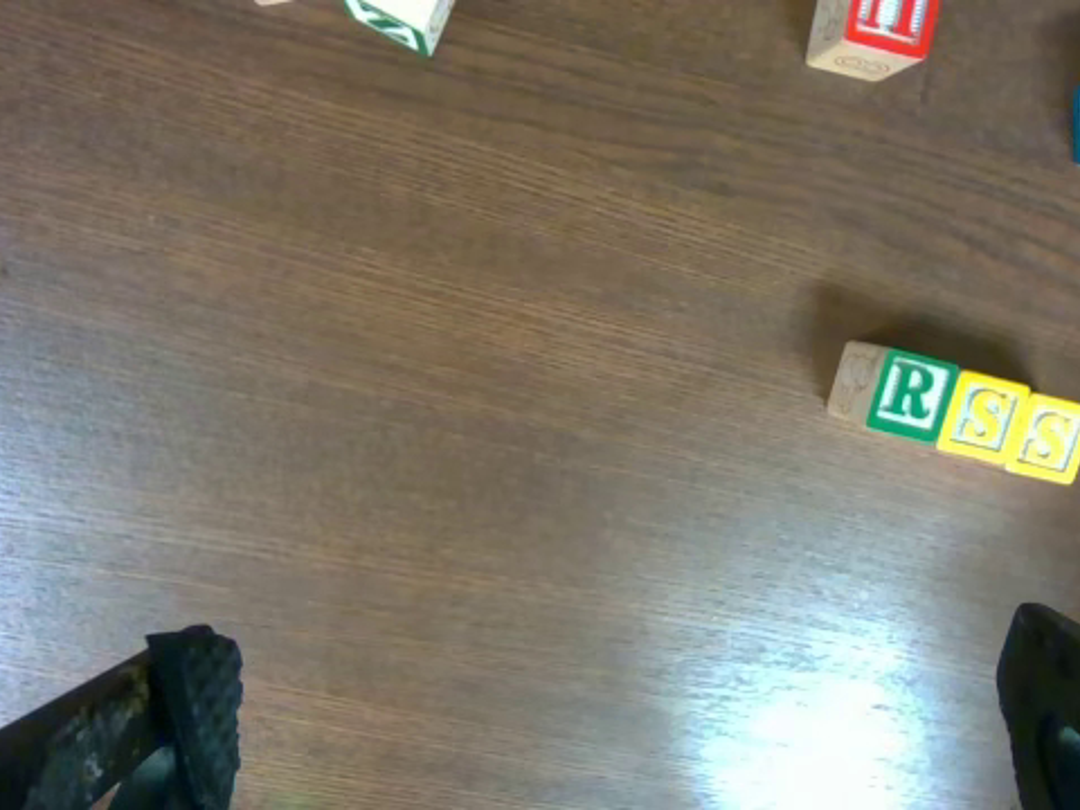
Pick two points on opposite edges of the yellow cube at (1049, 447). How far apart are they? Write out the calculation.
Physical span ~ 2.9 cm
Edges: (1042, 477), (1061, 401)
Span in pixels = sqrt((1061 - 1042)**2 + (477 - 401)**2) = 78 px
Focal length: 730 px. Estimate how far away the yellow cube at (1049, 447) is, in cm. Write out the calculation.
Distance = focal length * physical span / span in pixels = 730 * 2.9 / 78 = 27.1 cm
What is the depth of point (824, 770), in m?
0.323
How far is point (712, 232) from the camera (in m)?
0.271
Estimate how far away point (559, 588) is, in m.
0.289
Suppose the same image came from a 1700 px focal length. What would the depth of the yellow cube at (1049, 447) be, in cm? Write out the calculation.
Distance = focal length * physical span / span in pixels = 1700 * 2.9 / 78 = 63.2 cm
